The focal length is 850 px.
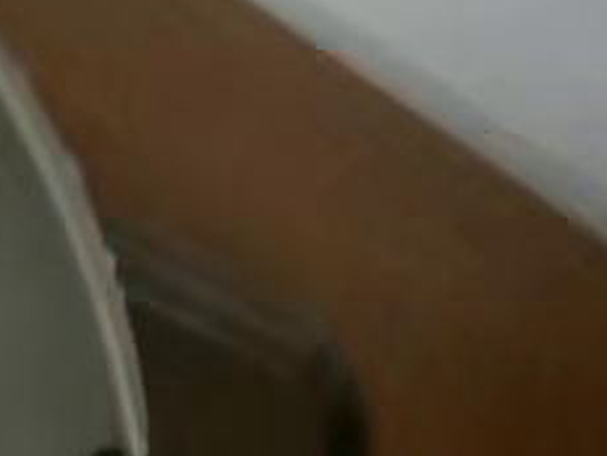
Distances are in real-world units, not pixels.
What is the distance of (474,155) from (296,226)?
202 mm

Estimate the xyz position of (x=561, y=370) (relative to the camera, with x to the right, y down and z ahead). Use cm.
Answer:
(15.5, 8.7, 56.9)

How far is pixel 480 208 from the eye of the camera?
58.1cm

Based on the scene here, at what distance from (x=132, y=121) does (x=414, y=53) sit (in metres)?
0.218

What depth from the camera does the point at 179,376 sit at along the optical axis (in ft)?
1.155

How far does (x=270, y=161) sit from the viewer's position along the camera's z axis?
0.451m

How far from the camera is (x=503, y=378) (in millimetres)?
523

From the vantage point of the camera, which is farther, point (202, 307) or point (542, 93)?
point (542, 93)

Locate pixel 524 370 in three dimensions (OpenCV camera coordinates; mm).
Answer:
(127, 84, 541)

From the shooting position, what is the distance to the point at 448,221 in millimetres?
550

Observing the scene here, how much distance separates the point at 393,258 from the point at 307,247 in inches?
2.75

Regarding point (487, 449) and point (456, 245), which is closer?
point (487, 449)

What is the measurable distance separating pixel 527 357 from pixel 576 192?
0.519 ft

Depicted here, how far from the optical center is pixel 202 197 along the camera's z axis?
40.5 cm

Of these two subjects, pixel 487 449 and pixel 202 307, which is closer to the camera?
pixel 202 307

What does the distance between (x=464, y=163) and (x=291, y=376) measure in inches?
9.78

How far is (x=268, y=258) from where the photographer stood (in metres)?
0.421

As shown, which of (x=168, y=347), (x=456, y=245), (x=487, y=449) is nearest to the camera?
(x=168, y=347)

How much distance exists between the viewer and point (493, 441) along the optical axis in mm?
492

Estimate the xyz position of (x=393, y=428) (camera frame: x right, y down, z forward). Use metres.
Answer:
(0.041, 0.098, 0.437)

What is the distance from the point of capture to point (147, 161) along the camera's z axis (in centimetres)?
38.8

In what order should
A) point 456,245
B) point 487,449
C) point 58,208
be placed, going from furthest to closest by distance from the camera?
1. point 456,245
2. point 487,449
3. point 58,208

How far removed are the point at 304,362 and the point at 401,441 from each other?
0.231 ft
